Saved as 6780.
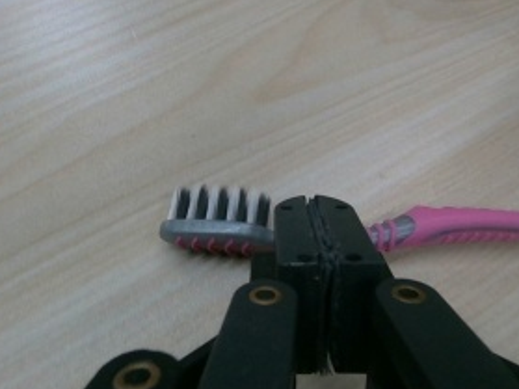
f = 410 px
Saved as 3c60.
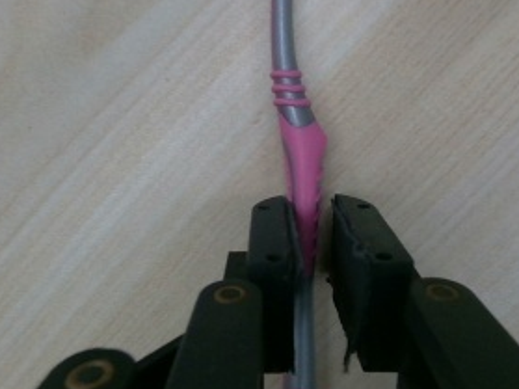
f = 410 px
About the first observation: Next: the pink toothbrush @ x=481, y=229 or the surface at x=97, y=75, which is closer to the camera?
Closer: the pink toothbrush @ x=481, y=229

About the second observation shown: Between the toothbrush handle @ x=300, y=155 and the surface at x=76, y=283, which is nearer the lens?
The nearer one is the toothbrush handle @ x=300, y=155.

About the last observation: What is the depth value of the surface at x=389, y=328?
Estimated at 2.9 in.

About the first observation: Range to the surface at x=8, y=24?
Roughly 6.5 in.

